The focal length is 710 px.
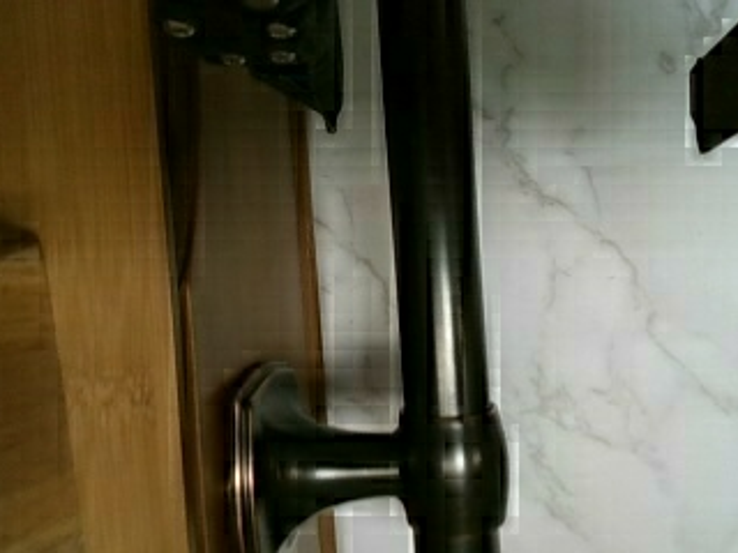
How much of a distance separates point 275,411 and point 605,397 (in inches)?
4.96

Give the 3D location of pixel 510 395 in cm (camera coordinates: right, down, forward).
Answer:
(5.0, 4.2, 25.2)

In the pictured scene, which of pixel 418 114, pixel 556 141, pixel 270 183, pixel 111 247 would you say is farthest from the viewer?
pixel 556 141

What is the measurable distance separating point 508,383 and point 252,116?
5.07 inches

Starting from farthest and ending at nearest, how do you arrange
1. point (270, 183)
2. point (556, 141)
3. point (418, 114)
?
point (556, 141), point (270, 183), point (418, 114)

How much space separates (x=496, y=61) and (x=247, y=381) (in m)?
0.144

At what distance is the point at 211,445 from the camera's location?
0.152 metres

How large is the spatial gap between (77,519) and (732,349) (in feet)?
0.677

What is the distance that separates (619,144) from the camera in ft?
0.793

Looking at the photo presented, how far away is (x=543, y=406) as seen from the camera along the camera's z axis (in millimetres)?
251

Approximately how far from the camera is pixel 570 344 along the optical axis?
0.813 ft

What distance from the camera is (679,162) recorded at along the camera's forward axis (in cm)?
23.9

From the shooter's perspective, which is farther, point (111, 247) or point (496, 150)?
point (496, 150)

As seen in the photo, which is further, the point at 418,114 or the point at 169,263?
the point at 418,114

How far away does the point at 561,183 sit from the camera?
245 mm

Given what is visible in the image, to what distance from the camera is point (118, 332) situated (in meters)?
0.135

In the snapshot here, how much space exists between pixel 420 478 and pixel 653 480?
115 mm

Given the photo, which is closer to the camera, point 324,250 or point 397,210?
point 397,210

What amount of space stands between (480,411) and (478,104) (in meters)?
0.121

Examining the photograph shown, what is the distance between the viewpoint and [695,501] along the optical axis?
0.801 ft

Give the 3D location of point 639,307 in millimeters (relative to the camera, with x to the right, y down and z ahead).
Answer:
(93, 11, 244)

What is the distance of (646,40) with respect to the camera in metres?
0.238

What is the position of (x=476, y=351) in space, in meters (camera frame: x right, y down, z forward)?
(0.026, 0.018, 0.172)
